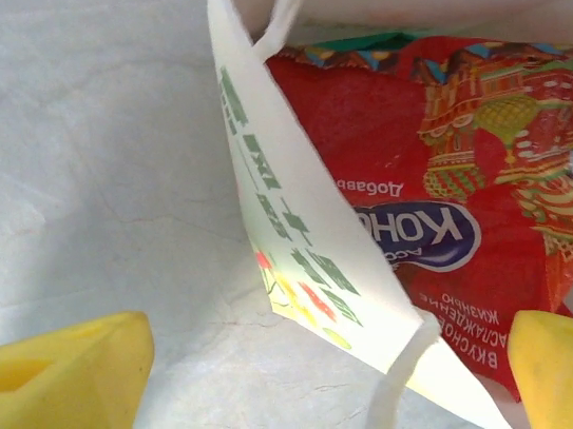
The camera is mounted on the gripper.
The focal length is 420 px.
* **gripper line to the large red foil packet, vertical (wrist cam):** up by 0.01 m
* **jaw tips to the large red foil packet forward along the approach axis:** 0.09 m
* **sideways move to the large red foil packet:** right by 0.05 m
